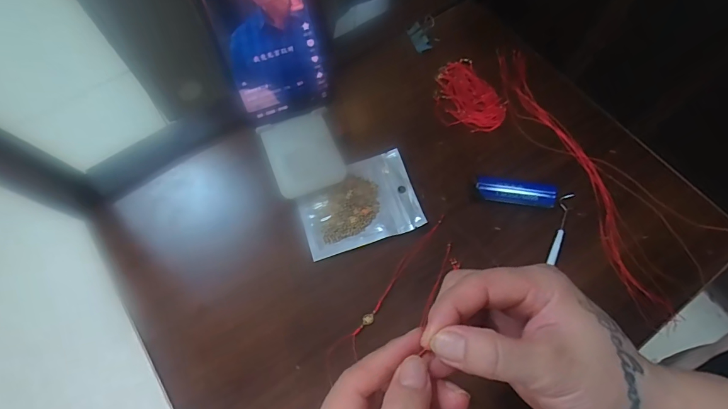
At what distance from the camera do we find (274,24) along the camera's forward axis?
31.3cm

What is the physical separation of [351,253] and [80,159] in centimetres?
59.4

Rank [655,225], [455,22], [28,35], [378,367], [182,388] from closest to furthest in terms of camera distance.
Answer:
[378,367] → [182,388] → [655,225] → [455,22] → [28,35]

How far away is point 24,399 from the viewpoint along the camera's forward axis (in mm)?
683

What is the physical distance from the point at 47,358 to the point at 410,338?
0.778m

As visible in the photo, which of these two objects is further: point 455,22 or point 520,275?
point 455,22

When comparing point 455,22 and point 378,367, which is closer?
point 378,367

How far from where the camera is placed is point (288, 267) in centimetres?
35.6

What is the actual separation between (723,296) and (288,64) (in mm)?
816

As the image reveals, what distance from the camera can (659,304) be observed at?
1.096 ft

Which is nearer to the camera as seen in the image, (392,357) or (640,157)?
(392,357)

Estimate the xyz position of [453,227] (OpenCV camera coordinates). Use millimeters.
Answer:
(82, 21, 367)

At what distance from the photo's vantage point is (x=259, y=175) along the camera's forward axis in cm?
38.8

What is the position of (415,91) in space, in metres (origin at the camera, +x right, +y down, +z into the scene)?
(0.056, -0.121, 0.430)

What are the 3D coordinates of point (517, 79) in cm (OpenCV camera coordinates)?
(16.4, -13.3, 42.9)

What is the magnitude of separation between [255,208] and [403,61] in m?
0.232

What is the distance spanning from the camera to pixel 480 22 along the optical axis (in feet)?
1.506

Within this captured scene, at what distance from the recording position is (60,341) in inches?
27.57

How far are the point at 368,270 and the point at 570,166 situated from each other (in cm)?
22.1

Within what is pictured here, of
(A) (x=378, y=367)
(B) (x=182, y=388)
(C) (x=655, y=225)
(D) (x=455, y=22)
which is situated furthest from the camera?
(D) (x=455, y=22)

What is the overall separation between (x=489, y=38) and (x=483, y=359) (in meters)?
0.372

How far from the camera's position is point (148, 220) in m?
0.371

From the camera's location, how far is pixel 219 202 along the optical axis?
0.381m
